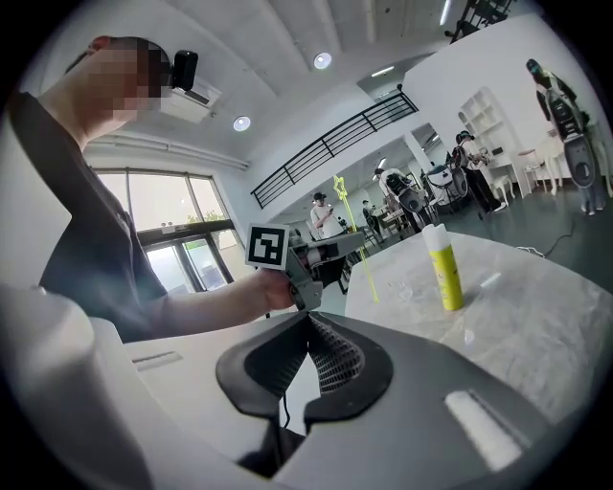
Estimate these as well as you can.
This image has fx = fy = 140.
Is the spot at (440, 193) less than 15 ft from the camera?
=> Yep.
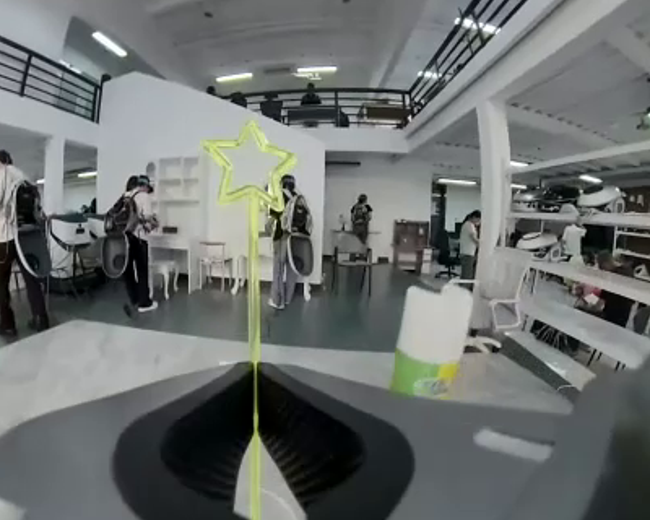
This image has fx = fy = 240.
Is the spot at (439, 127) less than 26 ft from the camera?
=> Yep.
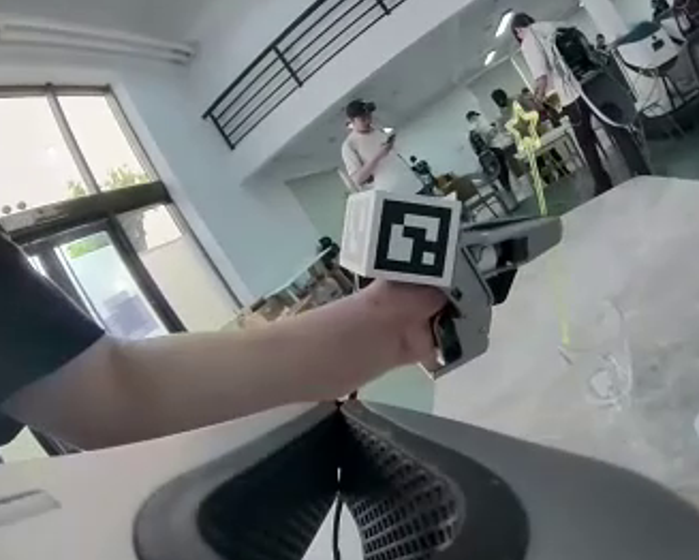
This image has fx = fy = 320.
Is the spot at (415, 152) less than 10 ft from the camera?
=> Nope.
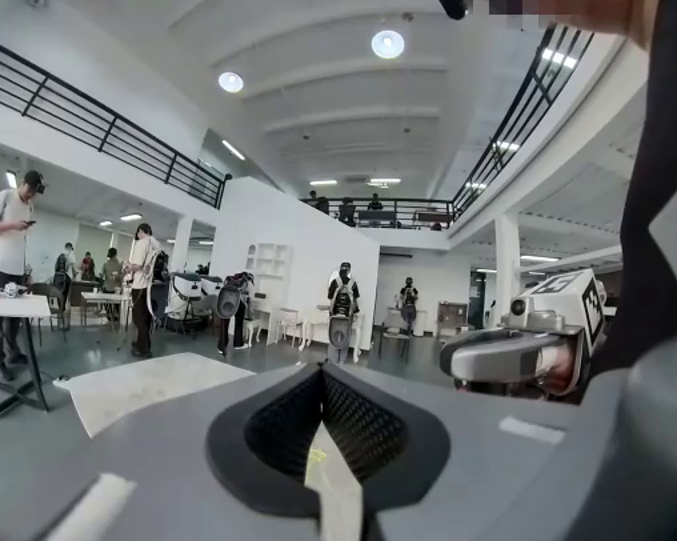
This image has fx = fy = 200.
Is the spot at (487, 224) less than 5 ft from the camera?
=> Nope.
